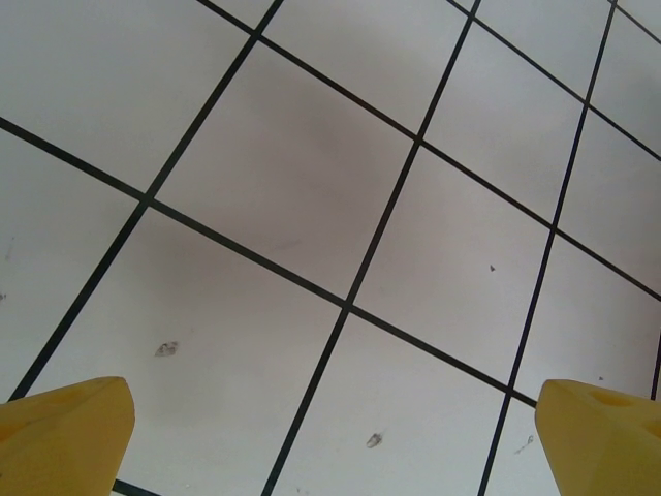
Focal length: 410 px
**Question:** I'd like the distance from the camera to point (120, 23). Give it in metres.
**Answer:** 0.181 m

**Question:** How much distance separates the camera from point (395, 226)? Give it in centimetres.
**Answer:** 20.8 cm

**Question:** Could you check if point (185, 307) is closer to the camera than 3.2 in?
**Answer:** no

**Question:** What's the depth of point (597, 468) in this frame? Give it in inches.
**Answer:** 3.0 in

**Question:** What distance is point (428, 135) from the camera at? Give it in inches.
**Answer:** 8.9 in

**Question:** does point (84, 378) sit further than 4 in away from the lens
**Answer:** yes

